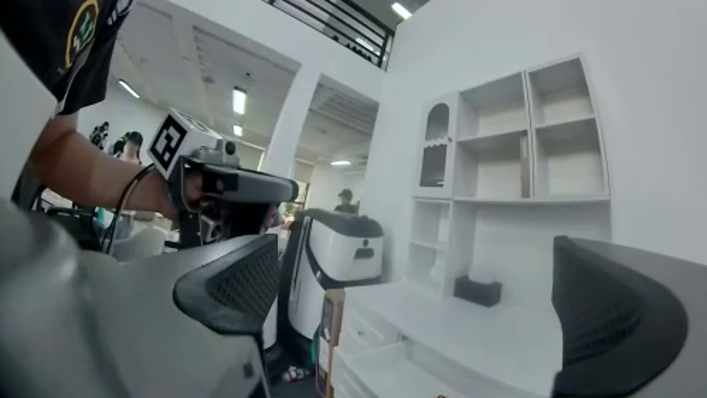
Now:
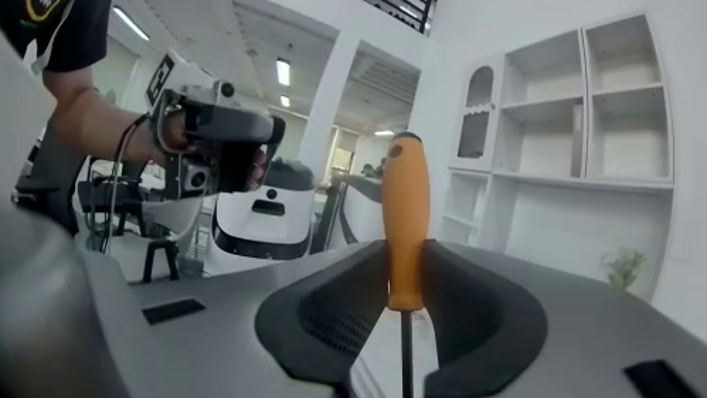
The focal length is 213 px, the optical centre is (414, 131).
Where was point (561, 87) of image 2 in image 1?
[509, 120]
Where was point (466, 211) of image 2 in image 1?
[431, 236]
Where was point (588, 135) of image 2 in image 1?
[534, 161]
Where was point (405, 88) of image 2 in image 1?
[362, 118]
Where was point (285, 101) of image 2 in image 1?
[238, 130]
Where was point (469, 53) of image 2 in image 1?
[426, 89]
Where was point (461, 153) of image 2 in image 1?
[423, 183]
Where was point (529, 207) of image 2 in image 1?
[487, 227]
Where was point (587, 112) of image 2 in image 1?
[531, 143]
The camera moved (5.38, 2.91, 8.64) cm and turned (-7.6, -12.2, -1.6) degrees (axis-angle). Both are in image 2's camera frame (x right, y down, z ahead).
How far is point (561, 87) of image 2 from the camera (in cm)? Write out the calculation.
In image 1: (509, 120)
Lens distortion: too large to triangulate
Depth by eye ≈ 97.7 cm
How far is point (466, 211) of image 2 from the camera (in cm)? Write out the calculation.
In image 1: (431, 236)
Lens distortion: small
Without the rotation = (431, 236) rotated by (7.6, 12.2, 1.6) degrees = (473, 207)
Shift in x = 473 − 466 = 7 px, too small to triangulate
Depth by eye ≈ 120.0 cm
